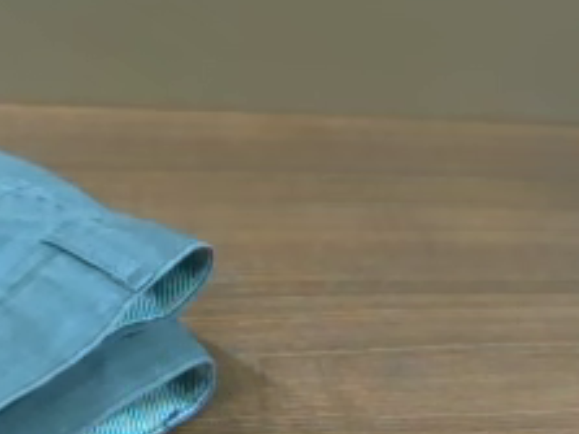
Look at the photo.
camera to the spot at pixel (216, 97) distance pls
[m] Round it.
0.63 metres

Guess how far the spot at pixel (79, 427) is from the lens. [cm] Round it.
29 centimetres

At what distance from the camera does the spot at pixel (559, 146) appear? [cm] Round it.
65 centimetres

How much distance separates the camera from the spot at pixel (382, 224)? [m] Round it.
0.52 metres

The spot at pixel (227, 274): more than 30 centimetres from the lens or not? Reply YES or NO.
YES

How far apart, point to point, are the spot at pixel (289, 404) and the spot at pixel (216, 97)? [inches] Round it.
12 inches

